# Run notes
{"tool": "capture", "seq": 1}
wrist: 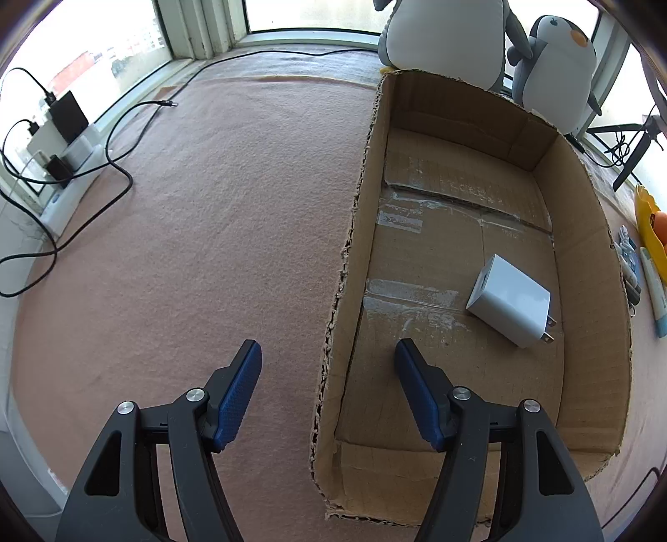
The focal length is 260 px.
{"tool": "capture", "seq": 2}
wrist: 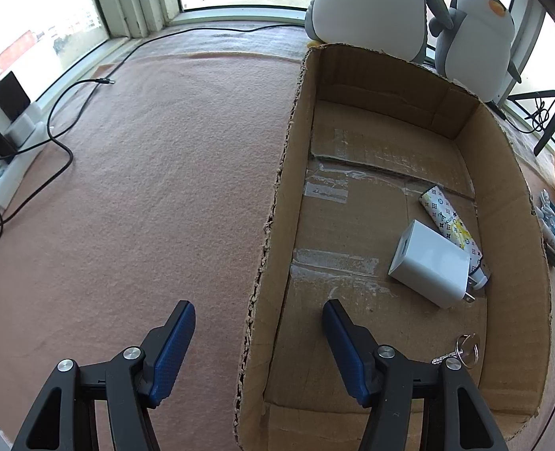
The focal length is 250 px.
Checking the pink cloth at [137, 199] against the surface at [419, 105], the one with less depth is the pink cloth at [137, 199].
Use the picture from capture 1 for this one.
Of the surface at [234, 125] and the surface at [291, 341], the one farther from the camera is the surface at [234, 125].
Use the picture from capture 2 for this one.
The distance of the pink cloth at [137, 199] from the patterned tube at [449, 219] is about 0.226 m.
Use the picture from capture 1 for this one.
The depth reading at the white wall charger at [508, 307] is 0.109 m.
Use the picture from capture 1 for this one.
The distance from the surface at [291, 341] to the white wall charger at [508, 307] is 0.118 m.
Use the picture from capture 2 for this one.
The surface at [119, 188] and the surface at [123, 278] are 0.076 m apart.
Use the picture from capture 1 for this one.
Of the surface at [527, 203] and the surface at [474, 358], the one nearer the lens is the surface at [474, 358].
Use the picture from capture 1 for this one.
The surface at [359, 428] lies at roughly 0.111 m from the camera.
